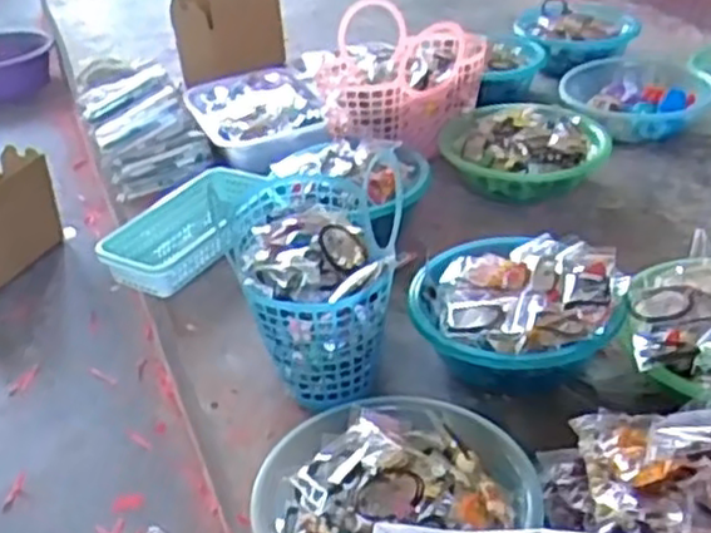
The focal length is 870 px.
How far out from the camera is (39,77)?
95.86 inches

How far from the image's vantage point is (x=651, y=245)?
1.20 meters

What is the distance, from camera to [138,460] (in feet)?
3.82

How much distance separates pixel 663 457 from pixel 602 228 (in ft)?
1.75

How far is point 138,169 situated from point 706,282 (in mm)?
886

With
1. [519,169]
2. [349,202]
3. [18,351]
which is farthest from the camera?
[18,351]

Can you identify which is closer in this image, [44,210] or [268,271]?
[268,271]

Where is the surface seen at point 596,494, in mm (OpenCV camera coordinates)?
(208, 198, 765)

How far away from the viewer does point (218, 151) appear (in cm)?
144.8

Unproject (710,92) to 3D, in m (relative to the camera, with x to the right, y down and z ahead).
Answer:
(0.564, -0.277, 1.434)

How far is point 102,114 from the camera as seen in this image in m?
1.52

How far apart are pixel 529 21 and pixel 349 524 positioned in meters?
1.28

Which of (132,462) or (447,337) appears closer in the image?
(447,337)

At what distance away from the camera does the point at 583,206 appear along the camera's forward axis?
4.152 feet

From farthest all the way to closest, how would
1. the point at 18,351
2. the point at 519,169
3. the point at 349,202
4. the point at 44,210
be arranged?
the point at 44,210
the point at 18,351
the point at 519,169
the point at 349,202

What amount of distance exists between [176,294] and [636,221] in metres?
0.65

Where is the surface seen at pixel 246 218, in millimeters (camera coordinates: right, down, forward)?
(-140, -61, 1111)

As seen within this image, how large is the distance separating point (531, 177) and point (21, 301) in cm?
88.8

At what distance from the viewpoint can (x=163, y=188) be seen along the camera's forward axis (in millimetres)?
1415

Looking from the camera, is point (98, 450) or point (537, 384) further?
point (98, 450)

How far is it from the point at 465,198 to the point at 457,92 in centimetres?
16.7

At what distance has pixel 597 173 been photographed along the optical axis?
4.327ft

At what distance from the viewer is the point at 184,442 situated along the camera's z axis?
1186mm
